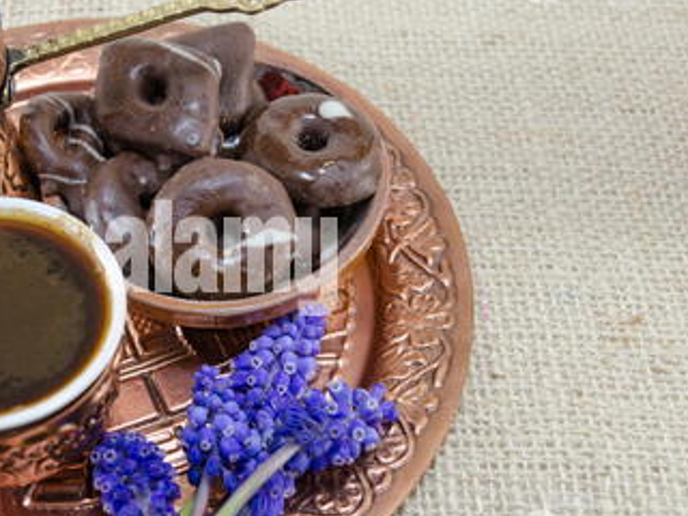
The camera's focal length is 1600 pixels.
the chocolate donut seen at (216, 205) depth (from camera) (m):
0.421
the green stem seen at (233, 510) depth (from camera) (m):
0.390
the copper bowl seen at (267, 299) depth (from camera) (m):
0.413
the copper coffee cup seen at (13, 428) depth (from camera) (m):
0.365
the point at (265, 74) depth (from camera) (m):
0.471
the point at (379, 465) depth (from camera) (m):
0.412
